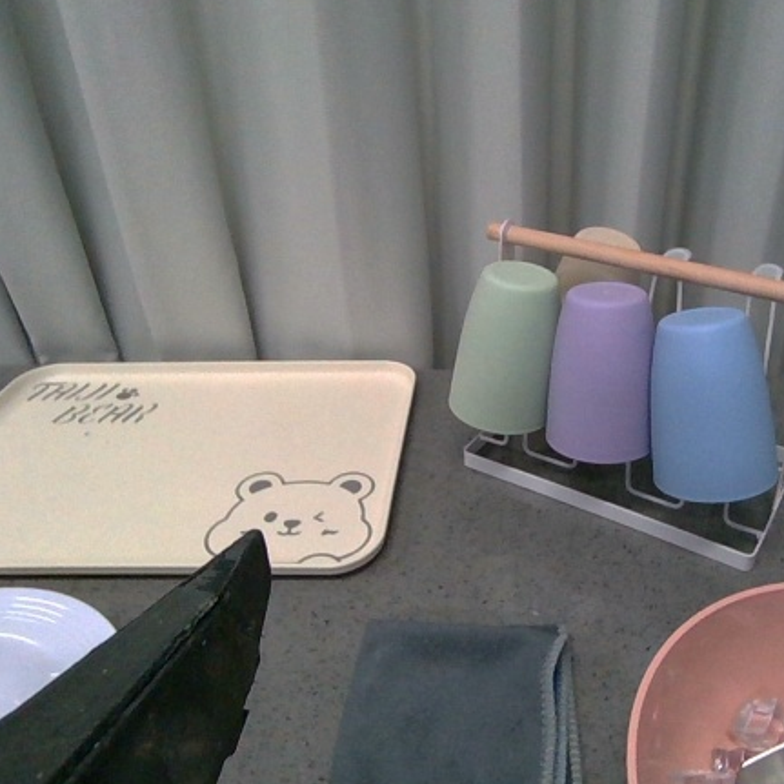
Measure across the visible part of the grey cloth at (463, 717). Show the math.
Physical span ≈ 12.2 cm
Endpoints: (341, 717), (575, 717)
Apparent span = 575 - 341 = 234 px
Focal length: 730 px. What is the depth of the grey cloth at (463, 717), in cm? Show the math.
Depth = focal length · physical span / apparent span = 730 · 12.2 / 234 = 38.1 cm
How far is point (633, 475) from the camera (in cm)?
53.8
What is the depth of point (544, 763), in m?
0.347
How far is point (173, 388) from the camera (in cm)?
69.0
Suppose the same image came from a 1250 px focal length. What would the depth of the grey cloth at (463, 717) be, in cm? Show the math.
Depth = focal length · physical span / apparent span = 1250 · 12.2 / 234 = 65.2 cm
